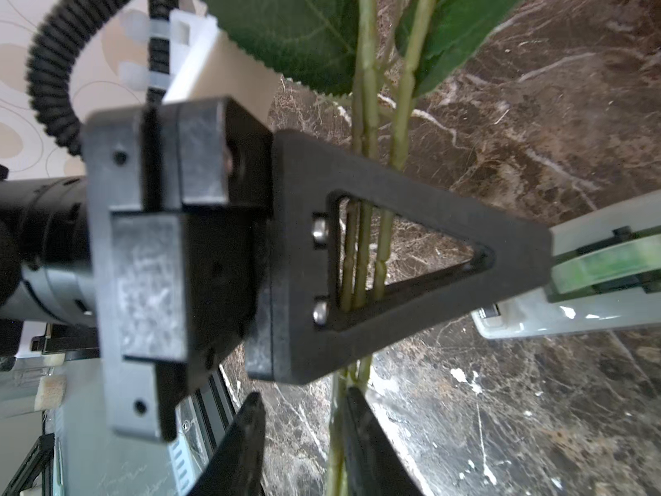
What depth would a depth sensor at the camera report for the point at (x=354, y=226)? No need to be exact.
9 cm.
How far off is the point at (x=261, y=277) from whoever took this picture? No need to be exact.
8 cm, roughly.
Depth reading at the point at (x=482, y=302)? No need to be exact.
Roughly 8 cm.
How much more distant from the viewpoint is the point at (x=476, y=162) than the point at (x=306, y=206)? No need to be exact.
The gap is 16 cm.
